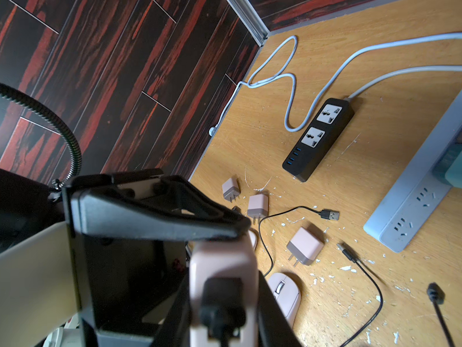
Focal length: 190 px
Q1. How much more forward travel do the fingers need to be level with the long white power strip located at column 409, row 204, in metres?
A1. About 0.133 metres along the axis.

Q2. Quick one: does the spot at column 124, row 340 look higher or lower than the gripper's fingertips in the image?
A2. The spot at column 124, row 340 is lower in the image.

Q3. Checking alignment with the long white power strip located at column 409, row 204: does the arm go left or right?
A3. Right, I think.

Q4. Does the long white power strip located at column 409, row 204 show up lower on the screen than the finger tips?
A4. No.

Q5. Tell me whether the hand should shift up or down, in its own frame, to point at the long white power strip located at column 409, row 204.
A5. Move the gripper down.

